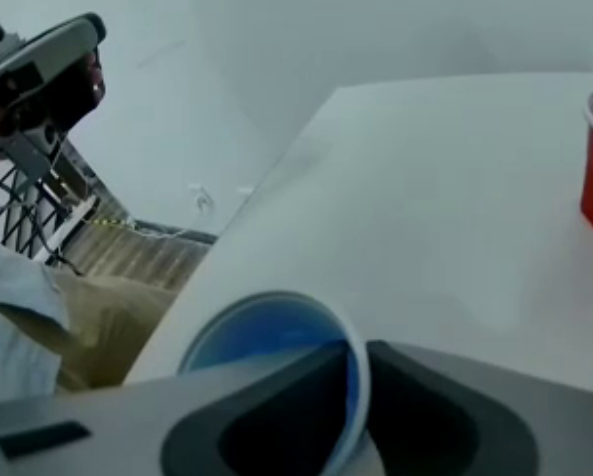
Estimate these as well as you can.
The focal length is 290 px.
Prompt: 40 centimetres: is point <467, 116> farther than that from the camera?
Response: no

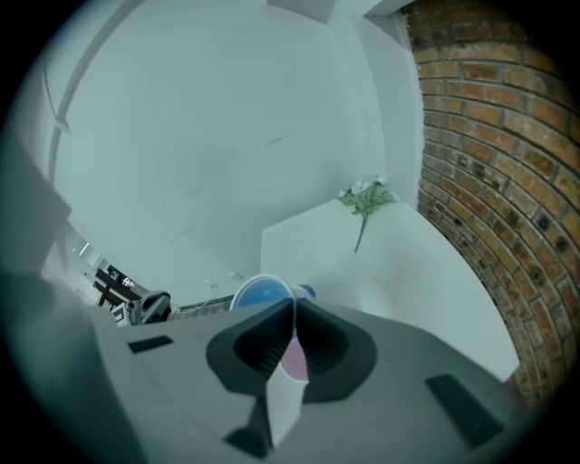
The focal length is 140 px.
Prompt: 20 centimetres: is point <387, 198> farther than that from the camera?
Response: yes

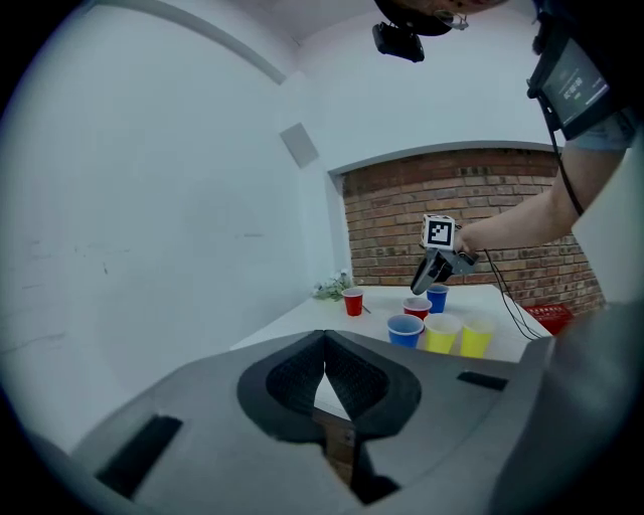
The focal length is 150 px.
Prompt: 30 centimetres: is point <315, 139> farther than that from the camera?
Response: yes

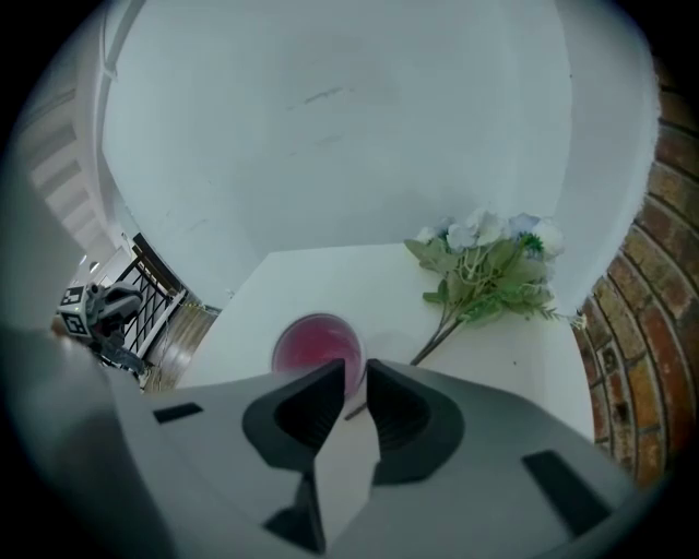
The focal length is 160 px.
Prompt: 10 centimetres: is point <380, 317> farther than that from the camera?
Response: yes

